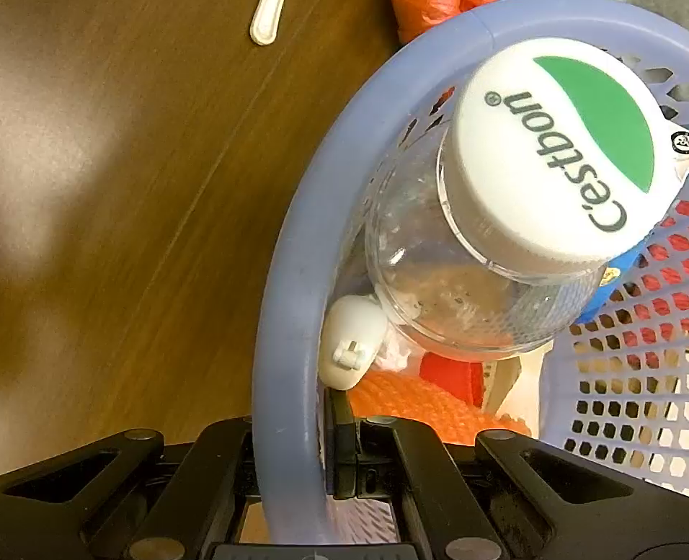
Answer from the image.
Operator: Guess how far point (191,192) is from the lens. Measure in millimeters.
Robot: 224 millimeters.
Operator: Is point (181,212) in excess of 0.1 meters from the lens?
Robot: Yes.
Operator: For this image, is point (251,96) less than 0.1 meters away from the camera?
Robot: No.
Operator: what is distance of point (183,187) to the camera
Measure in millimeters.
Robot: 222 millimeters.
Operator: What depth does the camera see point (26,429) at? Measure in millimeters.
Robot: 192 millimeters.
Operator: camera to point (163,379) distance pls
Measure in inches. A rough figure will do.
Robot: 9 inches.
